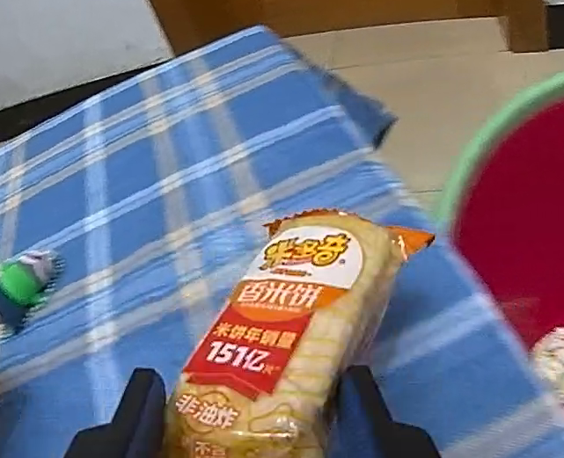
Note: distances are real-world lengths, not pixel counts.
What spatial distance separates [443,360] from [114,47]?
1.475 m

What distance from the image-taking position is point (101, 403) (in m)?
0.202

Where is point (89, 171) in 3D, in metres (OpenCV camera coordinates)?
(-0.123, -0.037, 0.329)

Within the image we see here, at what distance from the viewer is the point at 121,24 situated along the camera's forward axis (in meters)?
1.375

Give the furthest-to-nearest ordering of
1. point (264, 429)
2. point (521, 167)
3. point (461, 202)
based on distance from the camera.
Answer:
1. point (521, 167)
2. point (461, 202)
3. point (264, 429)

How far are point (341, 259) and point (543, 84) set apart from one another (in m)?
0.210

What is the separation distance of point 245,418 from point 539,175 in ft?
0.854

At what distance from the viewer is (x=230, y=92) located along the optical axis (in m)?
0.345

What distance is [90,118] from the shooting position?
38.2 cm

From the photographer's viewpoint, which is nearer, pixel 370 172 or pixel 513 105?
pixel 370 172

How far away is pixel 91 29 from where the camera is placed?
1392 millimetres

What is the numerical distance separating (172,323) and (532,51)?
4.292 feet

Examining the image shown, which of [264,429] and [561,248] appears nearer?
[264,429]

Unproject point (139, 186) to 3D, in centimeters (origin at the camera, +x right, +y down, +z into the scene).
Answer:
(-8.1, -2.4, 30.0)

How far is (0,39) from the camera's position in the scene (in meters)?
1.435

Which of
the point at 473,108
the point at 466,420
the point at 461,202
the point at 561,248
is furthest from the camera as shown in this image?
the point at 473,108

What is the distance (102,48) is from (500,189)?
1.410 m

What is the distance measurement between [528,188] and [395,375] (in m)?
0.182

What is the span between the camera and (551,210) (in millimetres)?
319

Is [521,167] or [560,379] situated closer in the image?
[521,167]

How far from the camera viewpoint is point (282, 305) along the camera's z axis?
0.435 ft

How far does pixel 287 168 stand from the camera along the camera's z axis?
27.1 centimetres

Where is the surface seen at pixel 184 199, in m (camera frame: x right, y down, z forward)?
(-0.051, -0.016, 0.278)
